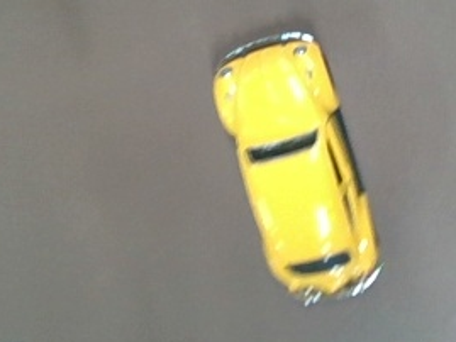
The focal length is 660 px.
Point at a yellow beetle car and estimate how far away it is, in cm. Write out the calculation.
Position in the image: (275, 95)
Edge pixels: (246, 187), (351, 152)
Size in pixels = √((351 - 246)² + (187 - 152)²) = 111 px
Physical size ≈ 4.4 cm
Depth = focal length × physical size / size in pixels = 660 × 4.4 / 111 = 26.2 cm
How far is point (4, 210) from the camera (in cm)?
30.2
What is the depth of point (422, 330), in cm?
29.0
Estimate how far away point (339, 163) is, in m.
0.260
